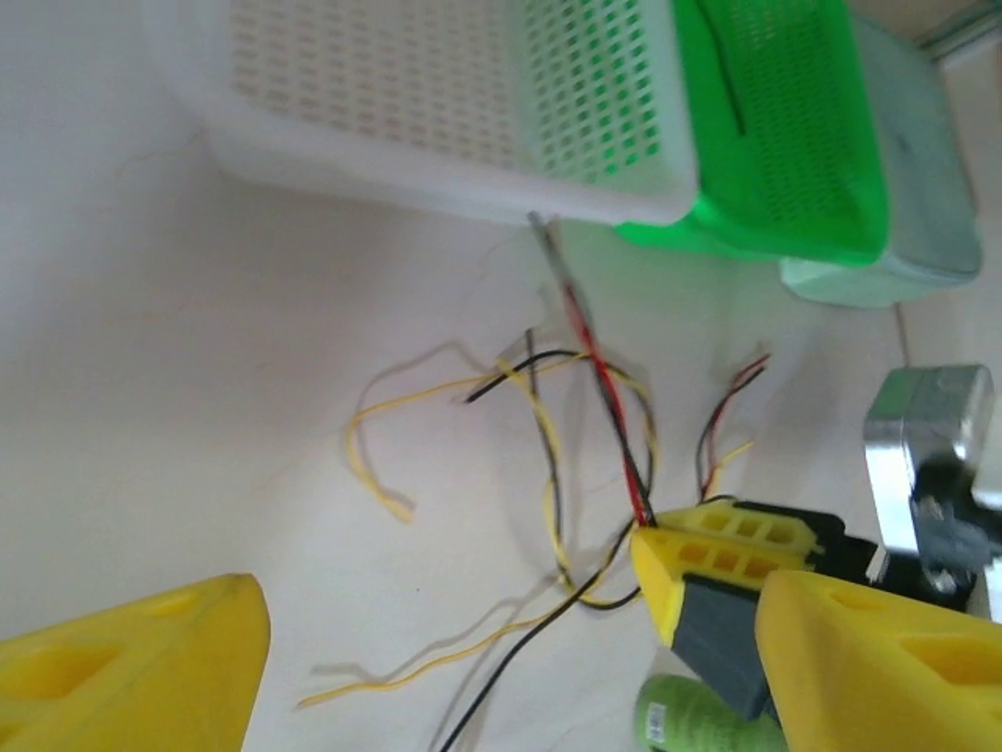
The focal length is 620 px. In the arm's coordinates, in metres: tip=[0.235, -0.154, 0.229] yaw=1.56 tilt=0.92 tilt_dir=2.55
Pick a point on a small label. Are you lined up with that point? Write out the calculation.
Small label: pixel (655, 712)
Where the gripper would land if lowered vertically: (222, 570)
Offset right in the picture ~ 0.244 m
Offset up in the picture ~ -0.085 m
Picture right, in the arm's axes = (cos(yaw), sin(yaw)) = (cos(1.56), sin(1.56)) = (0.011, 1.000)
Picture up, in the arm's axes = (-sin(yaw), cos(yaw)) = (-1.000, 0.011)
Move = offset right * picture right + offset up * picture up = 0.244 * (0.011, 1.000) + (-0.085) * (-1.000, 0.011) = (0.088, 0.243) m
Goal = tip + move = (0.235, -0.154) + (0.088, 0.243) = (0.323, 0.089) m
Length of the move = sqrt(0.088**2 + 0.243**2) = 0.258 m
Lined up (within 0.02 m)? 0.258 >= 0.02, so no
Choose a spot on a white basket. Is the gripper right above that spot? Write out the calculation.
White basket: pixel (481, 108)
Where the gripper would land if lowered vertically: (222, 570)
Offset right in the picture ~ 0.119 m
Offset up in the picture ~ 0.277 m
Picture right, in the arm's axes = (cos(yaw), sin(yaw)) = (cos(1.56), sin(1.56)) = (0.011, 1.000)
Picture up, in the arm's axes = (-sin(yaw), cos(yaw)) = (-1.000, 0.011)
Move = offset right * picture right + offset up * picture up = 0.119 * (0.011, 1.000) + 0.277 * (-1.000, 0.011) = (-0.276, 0.122) m
Goal = tip + move = (0.235, -0.154) + (-0.276, 0.122) = (-0.041, -0.032) m
Length of the move = sqrt((-0.276)**2 + 0.122**2) = 0.302 m
Lined up (within 0.02 m)? 0.302 >= 0.02, so no
